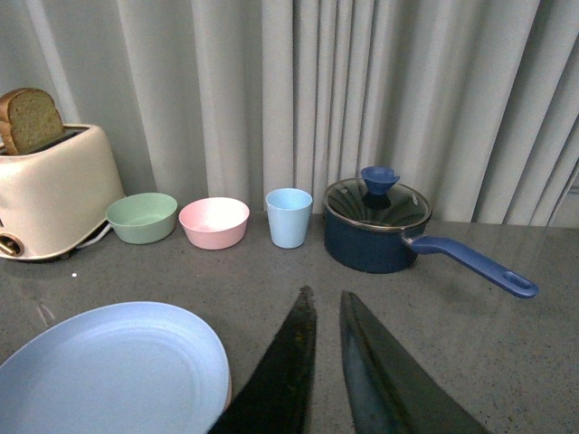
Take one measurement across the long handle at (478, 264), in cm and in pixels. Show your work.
True size ≈ 16.8 cm
Edge pixels: (414, 237), (537, 290)
Apparent size = √((537 - 414)² + (290 - 237)²) = 134 px
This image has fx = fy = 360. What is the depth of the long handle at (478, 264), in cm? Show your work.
Distance = focal length · true size / apparent size = 360 · 16.8 / 134 = 45.1 cm
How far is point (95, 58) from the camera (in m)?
0.620
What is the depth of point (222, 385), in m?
0.353
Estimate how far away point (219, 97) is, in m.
0.600
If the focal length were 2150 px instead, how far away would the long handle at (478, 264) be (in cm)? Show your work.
Distance = focal length · true size / apparent size = 2150 · 16.8 / 134 = 269.6 cm
